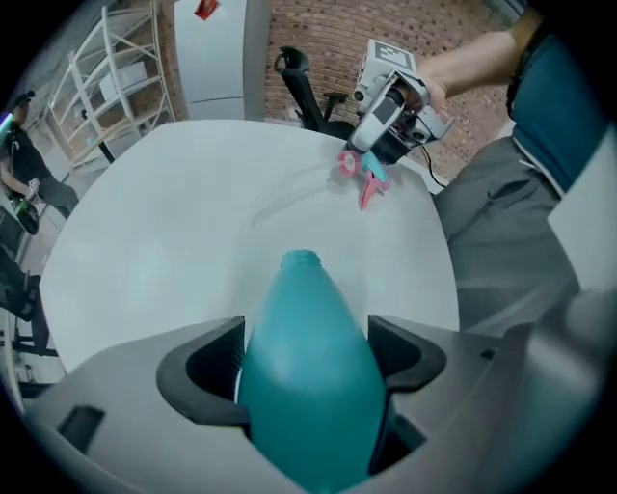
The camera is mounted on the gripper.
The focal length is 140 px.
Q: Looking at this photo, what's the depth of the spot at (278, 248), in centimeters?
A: Somewhere near 17.9 centimeters.
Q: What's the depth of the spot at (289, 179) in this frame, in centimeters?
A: 22.1 centimeters.
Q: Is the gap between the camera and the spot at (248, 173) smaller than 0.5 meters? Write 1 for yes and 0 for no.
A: 1
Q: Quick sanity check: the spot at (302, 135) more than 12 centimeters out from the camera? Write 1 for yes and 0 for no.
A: 1
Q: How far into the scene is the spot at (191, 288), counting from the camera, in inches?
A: 5.5 inches, roughly.
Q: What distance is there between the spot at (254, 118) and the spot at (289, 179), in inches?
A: About 55.4 inches, straight-line.
